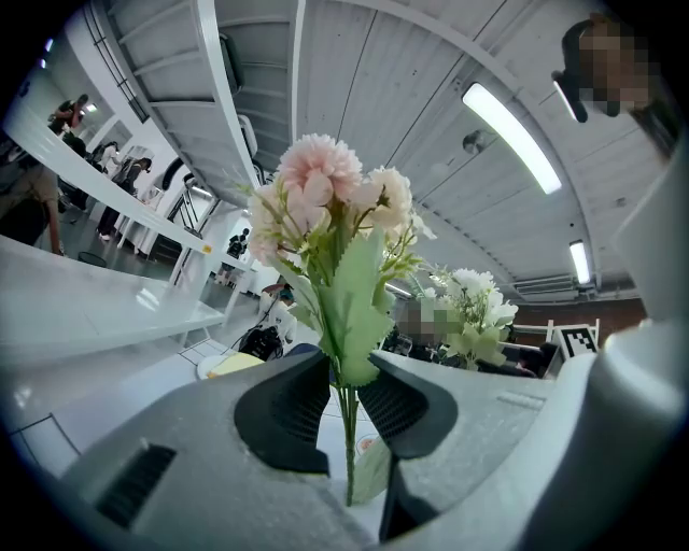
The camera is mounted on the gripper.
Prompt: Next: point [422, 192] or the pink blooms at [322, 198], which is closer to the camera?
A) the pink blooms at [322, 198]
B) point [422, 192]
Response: A

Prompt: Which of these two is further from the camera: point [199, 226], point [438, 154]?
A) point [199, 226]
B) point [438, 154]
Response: B

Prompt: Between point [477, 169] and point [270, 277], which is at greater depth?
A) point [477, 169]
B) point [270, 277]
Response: B

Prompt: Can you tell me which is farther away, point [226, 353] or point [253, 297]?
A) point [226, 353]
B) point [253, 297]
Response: B

